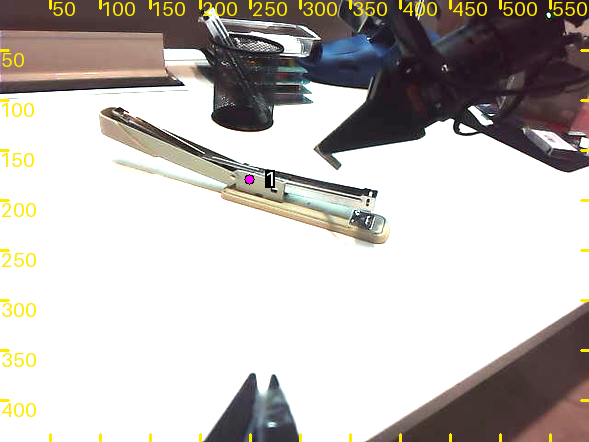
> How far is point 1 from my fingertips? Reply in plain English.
30.5 cm.
